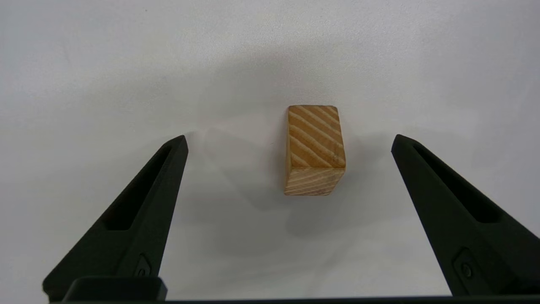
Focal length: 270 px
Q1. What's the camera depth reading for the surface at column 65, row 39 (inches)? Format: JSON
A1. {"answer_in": 4.8}

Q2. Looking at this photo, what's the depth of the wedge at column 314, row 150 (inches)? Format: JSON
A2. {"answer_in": 4.8}

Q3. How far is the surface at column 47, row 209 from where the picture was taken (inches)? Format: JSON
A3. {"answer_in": 5.6}

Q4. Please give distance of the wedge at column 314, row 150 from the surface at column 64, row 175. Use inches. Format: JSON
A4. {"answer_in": 5.0}

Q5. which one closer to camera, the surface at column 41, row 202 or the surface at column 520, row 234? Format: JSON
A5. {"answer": "surface at column 520, row 234"}

